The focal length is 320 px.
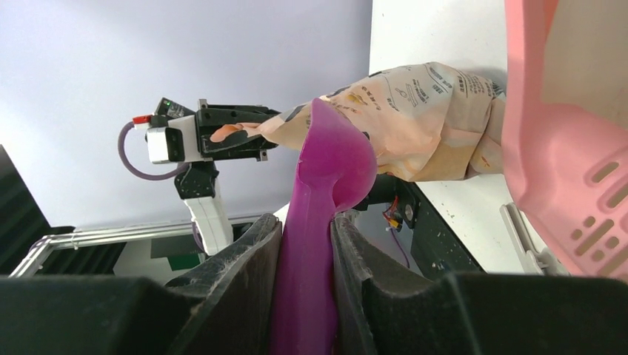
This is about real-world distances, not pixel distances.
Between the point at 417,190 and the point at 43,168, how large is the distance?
96.3 cm

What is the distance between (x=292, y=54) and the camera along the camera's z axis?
0.771m

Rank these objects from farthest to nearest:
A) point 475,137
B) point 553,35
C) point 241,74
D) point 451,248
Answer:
point 241,74 → point 451,248 → point 475,137 → point 553,35

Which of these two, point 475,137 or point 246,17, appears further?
point 246,17

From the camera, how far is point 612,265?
14.7cm

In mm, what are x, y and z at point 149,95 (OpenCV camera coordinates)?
(-402, -199, 786)

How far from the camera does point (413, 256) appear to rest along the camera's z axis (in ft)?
2.016

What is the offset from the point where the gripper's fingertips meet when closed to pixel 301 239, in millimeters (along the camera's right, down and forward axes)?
(-2, 9, -15)

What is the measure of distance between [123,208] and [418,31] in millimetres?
916

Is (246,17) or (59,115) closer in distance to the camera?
(246,17)

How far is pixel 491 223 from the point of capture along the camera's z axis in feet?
1.230

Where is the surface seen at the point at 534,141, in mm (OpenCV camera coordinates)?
(125, -19, 177)

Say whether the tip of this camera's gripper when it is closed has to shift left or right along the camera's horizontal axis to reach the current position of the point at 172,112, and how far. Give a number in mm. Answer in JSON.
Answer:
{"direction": "left", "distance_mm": 197}

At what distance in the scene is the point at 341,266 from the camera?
97 millimetres

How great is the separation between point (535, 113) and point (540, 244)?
0.190 metres

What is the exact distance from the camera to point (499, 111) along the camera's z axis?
307 mm

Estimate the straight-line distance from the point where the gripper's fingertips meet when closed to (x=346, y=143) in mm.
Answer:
58

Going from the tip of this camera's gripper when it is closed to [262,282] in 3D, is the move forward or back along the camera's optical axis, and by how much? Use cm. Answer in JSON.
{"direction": "back", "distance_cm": 6.4}

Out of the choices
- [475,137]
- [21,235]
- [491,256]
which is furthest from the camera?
[21,235]

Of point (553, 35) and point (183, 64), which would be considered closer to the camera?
point (553, 35)

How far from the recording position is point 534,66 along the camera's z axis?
16.2 cm

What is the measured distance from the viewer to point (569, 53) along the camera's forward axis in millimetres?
168

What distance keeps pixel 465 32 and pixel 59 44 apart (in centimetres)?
82.5

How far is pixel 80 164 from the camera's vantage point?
2.826 ft

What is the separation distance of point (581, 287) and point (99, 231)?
3.815 feet

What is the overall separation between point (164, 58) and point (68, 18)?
7.88 inches

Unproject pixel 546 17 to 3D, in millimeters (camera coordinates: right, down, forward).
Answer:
(117, -79, 157)
